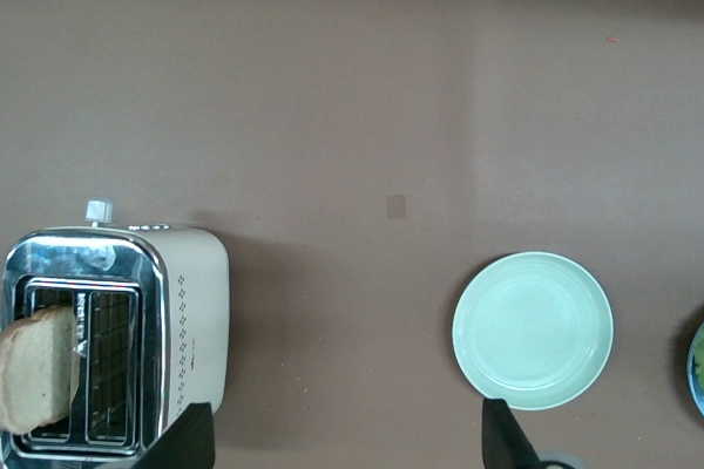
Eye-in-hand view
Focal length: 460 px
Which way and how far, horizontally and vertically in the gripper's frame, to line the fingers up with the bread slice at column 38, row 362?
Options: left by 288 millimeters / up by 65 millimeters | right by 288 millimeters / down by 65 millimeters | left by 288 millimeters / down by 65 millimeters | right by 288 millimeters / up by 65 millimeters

left by 288 millimeters / down by 65 millimeters

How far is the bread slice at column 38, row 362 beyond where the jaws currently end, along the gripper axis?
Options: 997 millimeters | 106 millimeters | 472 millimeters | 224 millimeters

224 millimeters

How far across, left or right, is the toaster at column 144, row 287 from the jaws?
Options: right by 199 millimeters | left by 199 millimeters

left by 199 millimeters

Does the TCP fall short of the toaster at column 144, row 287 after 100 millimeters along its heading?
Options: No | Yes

Yes

